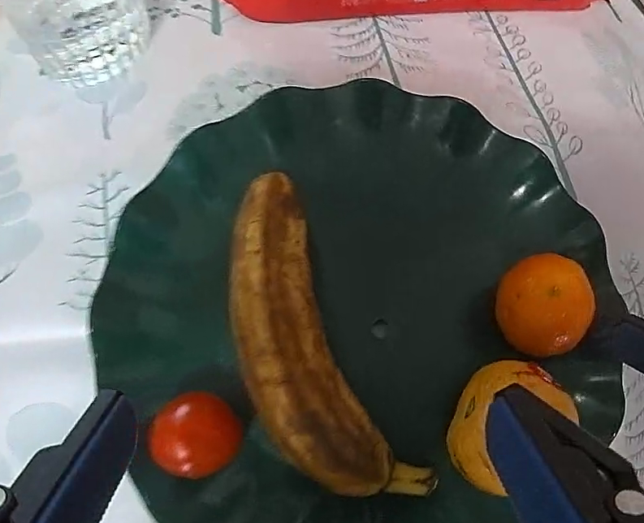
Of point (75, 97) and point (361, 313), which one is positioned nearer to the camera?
point (361, 313)

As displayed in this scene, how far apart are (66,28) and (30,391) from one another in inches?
7.57

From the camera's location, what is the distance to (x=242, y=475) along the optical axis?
19.1 centimetres

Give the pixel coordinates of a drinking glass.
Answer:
(80, 7)

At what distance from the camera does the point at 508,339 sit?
20.9 centimetres

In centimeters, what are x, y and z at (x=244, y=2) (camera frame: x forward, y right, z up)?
(26.9, -4.6, 15.6)

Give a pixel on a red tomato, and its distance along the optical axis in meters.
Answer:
[195, 434], 0.174 meters

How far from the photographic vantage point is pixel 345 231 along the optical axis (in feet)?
0.766

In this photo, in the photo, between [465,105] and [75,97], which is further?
[75,97]

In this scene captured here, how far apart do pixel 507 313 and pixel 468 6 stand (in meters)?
0.212

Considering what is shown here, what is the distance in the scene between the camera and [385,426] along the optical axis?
206 mm

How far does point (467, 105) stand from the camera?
0.238 meters

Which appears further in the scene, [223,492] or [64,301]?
[64,301]

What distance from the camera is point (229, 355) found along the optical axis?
21.3 cm

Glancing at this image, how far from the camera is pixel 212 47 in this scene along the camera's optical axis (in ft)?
0.908

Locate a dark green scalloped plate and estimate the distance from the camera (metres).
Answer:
(388, 169), 0.243 metres

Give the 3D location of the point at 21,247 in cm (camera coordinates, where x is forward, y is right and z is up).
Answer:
(22.8, -15.7, 0.8)

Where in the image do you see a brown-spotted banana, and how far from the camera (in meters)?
(287, 330), 0.183 meters

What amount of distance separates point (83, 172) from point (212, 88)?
86mm

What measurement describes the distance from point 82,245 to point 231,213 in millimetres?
80

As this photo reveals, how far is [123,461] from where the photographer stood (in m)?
0.103
